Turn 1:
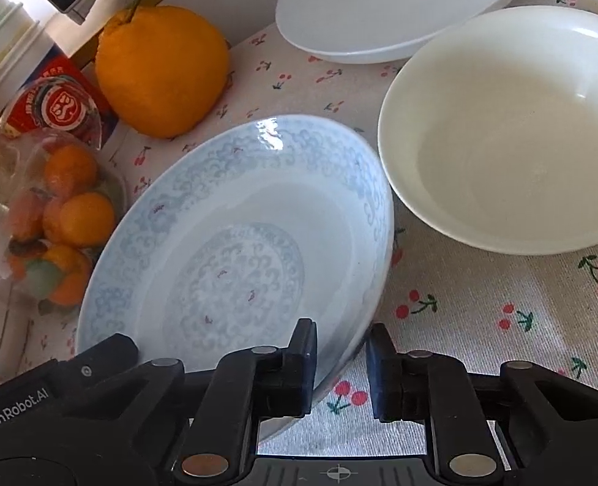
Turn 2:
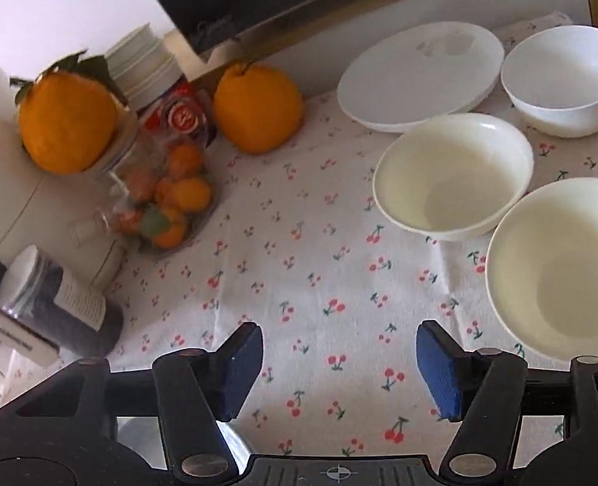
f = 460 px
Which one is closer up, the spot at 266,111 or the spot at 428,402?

The nearer to the camera, of the spot at 266,111 and the spot at 428,402, is the spot at 428,402.

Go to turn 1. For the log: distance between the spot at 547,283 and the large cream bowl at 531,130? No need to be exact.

The direct distance between the spot at 547,283 and the large cream bowl at 531,130 works out to 7 cm.

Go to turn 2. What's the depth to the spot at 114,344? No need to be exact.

The z-distance from the camera to the spot at 114,344 is 44 cm.

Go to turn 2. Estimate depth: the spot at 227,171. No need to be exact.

The spot at 227,171 is at a depth of 51 cm.

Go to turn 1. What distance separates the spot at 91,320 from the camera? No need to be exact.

Seen from the camera, the spot at 91,320 lies at a depth of 19 cm.

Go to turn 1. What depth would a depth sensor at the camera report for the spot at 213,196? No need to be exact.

The image puts the spot at 213,196 at a depth of 21 cm.

